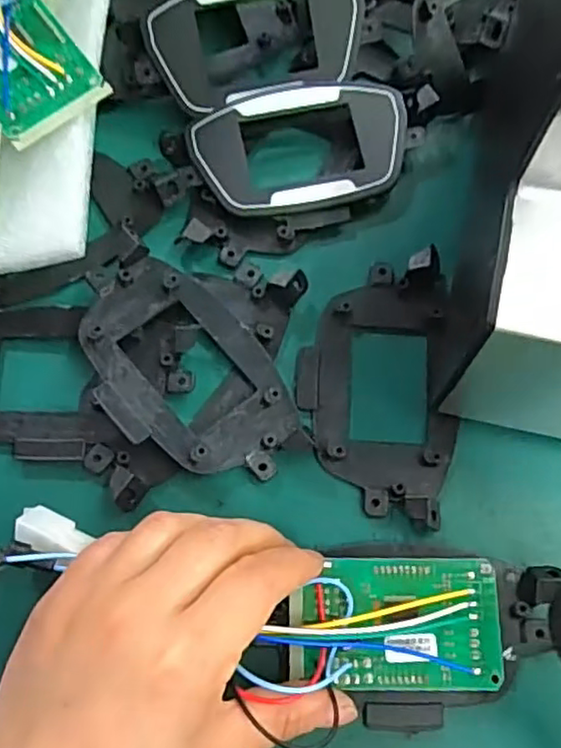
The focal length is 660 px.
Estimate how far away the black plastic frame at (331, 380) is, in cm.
28.5
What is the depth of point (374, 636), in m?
0.244
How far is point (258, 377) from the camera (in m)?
0.275
